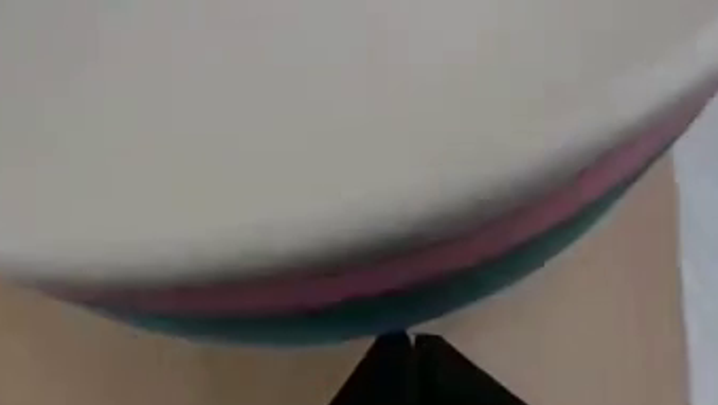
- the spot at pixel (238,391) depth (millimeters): 176
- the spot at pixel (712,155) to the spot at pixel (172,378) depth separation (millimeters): 166
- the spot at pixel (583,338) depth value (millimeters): 173
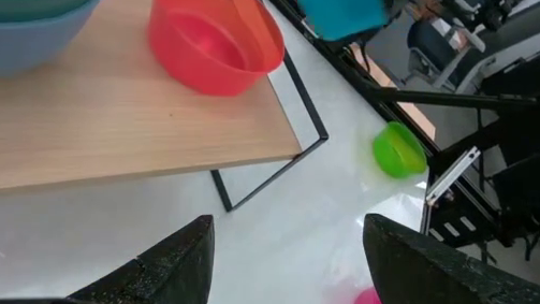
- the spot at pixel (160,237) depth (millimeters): 361
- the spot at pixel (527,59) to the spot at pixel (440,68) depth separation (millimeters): 1495
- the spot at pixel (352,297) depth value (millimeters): 486
